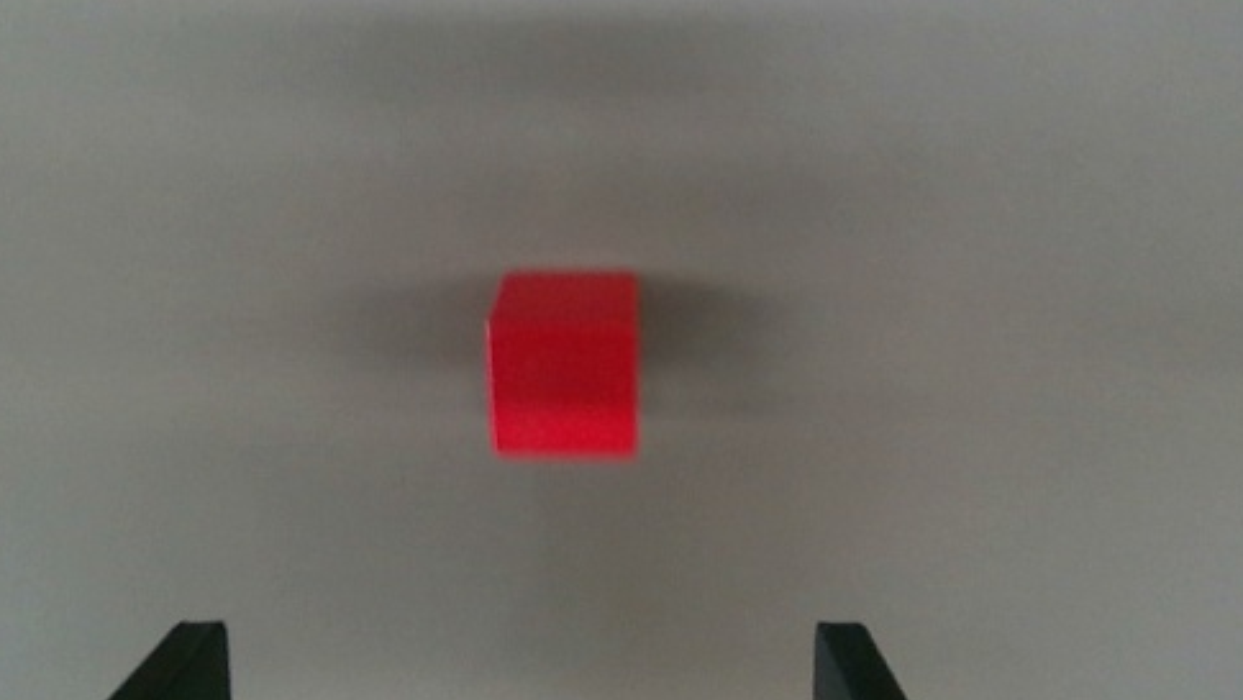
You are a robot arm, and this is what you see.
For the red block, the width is 4.6 centimeters.
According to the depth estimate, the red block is 30.5 centimeters from the camera.
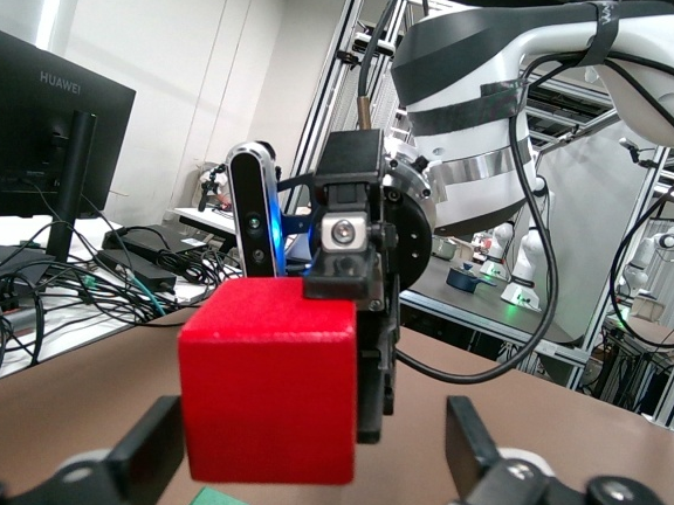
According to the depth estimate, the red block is 12.3 centimeters from the camera.
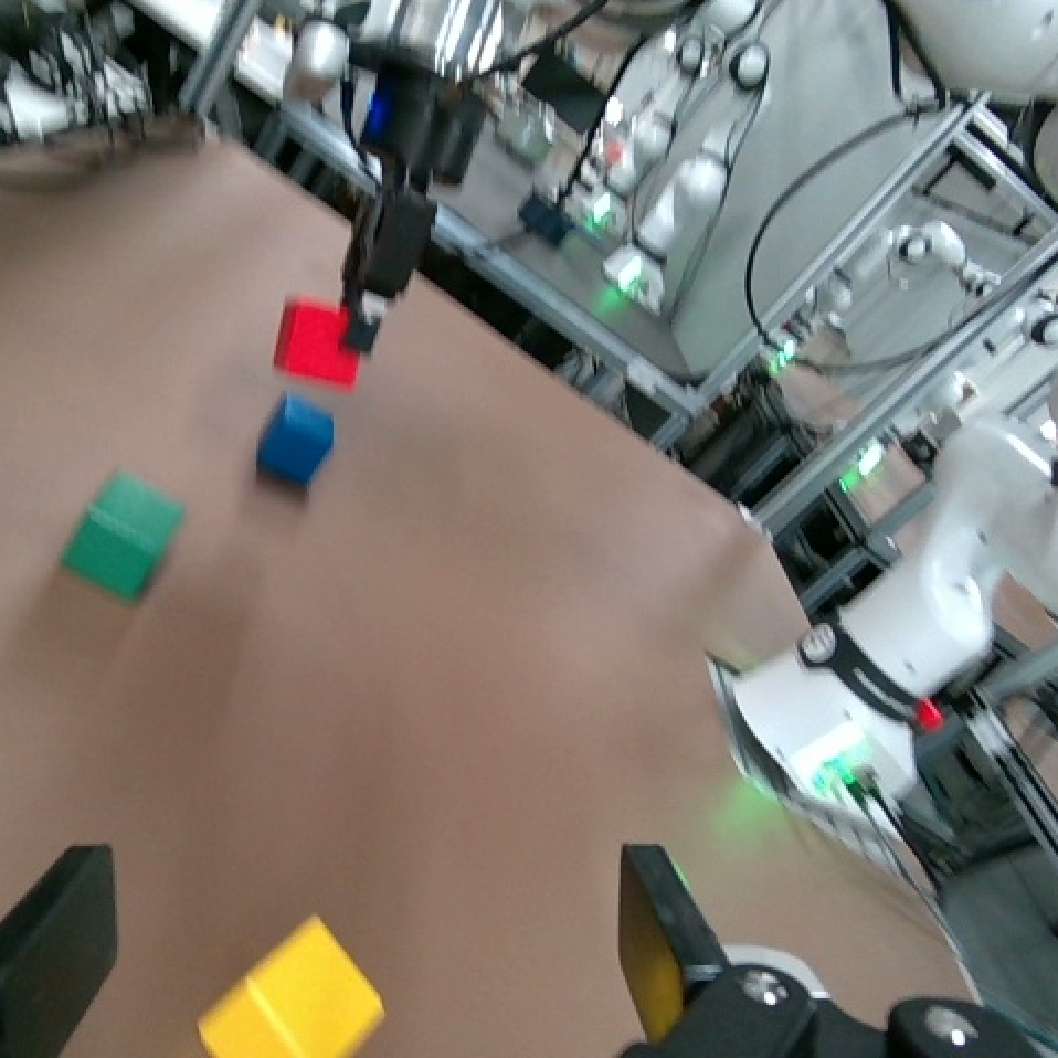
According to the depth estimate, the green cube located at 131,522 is 52.0 centimeters from the camera.
